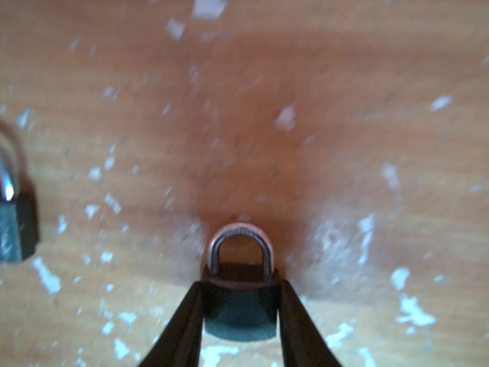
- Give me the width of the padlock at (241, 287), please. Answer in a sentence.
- The estimated width of the padlock at (241, 287) is 1.2 inches.
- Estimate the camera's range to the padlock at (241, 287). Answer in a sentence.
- The padlock at (241, 287) is at a depth of 3.3 inches.
